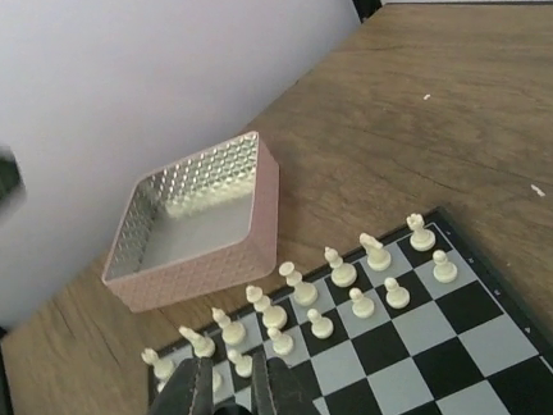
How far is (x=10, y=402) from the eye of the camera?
1.647ft

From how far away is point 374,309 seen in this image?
0.368m

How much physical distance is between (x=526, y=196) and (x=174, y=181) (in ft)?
1.229

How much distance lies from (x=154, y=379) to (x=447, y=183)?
301 mm

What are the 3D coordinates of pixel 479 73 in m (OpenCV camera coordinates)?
(0.207, -0.137, 0.534)

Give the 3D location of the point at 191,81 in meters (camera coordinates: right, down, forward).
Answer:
(-0.120, -0.177, 0.691)

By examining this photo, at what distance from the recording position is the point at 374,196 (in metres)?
0.475

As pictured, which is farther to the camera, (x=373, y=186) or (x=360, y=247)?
(x=373, y=186)

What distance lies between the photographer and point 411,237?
0.392 metres

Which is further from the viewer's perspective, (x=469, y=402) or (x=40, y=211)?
(x=40, y=211)

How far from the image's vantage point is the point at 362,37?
707 mm

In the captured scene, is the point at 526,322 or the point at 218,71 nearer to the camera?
the point at 526,322

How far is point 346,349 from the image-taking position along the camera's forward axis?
354 millimetres

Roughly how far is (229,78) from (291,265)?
0.422m

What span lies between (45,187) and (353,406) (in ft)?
1.583

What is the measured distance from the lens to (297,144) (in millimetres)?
594

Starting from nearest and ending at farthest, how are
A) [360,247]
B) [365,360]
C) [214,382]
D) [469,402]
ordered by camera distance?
[469,402], [365,360], [214,382], [360,247]

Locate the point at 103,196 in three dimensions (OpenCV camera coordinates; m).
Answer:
(-0.239, -0.015, 0.669)

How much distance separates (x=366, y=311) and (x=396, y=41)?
42.0cm

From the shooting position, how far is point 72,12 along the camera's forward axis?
57.5 centimetres

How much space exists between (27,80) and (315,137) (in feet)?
1.148

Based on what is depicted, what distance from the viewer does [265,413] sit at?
0.073m

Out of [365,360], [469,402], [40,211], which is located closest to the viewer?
[469,402]
